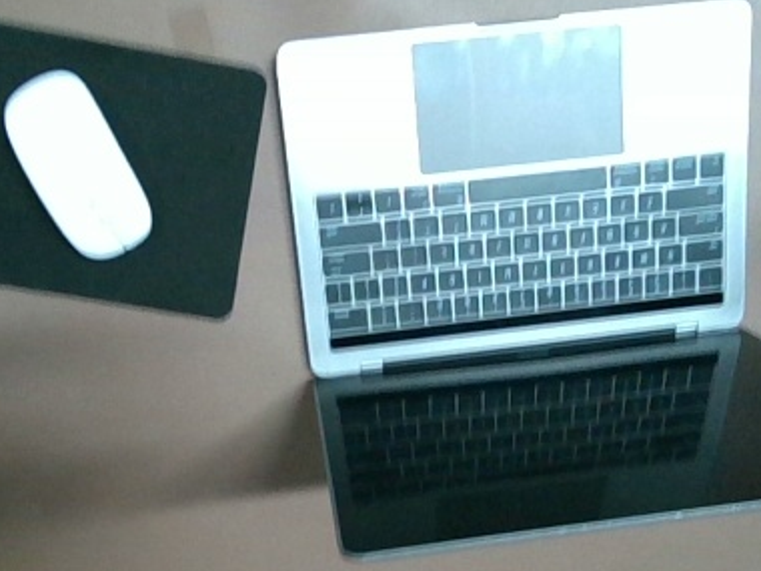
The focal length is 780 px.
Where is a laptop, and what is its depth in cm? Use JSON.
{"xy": [513, 187], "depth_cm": 50.3}
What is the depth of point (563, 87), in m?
0.491
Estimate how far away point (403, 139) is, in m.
0.492
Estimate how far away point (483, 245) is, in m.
0.511
